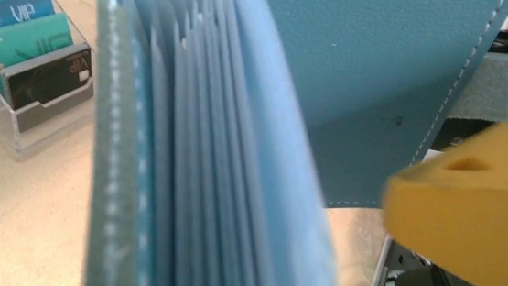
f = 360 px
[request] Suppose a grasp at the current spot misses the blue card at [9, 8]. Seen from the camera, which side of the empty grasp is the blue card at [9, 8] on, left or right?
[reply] Left
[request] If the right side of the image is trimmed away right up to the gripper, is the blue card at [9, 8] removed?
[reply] No
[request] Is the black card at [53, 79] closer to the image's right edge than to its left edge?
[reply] No
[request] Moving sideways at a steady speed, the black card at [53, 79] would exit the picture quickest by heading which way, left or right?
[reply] Left
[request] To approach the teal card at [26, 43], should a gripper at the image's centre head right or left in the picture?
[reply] Left
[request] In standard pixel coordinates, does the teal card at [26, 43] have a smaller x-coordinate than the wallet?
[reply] Yes
